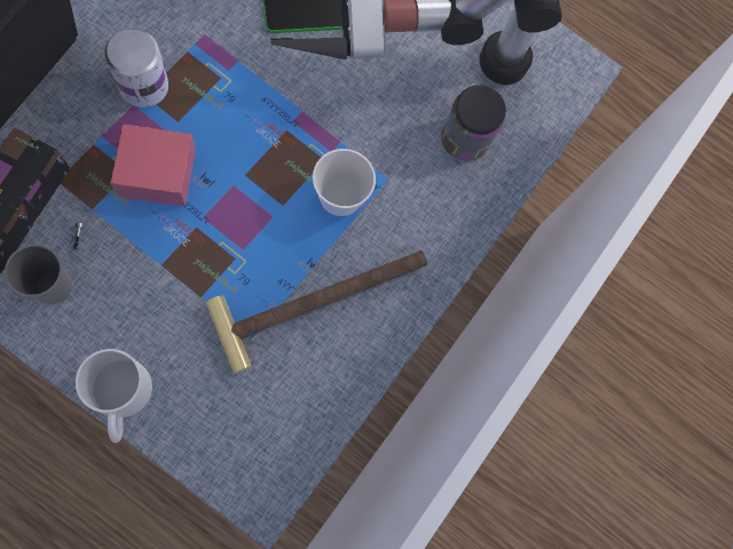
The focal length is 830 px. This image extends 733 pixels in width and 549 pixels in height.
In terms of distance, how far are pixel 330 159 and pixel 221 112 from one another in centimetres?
20.1

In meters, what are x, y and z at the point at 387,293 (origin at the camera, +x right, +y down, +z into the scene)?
(0.032, 0.028, 1.242)

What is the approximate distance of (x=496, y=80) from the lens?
4.376 feet

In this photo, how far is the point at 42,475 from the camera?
1.847 metres

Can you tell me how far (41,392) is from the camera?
74.37 inches

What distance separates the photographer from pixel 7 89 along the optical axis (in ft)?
3.862

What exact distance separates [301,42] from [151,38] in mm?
212

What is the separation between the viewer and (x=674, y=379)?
2039mm

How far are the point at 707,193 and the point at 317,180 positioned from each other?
4.479ft

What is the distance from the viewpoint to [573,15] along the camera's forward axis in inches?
88.99

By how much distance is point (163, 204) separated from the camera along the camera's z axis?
1241 mm

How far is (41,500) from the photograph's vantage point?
72.24 inches

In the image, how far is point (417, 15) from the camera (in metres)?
1.191

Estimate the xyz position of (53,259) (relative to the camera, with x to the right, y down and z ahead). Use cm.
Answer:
(-42.5, -2.1, 114.4)

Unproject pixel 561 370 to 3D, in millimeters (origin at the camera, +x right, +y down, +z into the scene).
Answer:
(478, 234, 2017)

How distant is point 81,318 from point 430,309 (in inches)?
19.71

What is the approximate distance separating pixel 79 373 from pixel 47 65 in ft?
1.580

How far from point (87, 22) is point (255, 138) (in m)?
0.319
